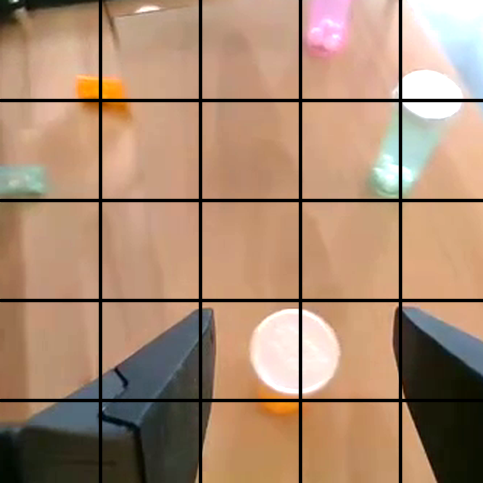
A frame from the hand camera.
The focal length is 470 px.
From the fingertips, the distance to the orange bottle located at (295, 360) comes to 1.5 inches.
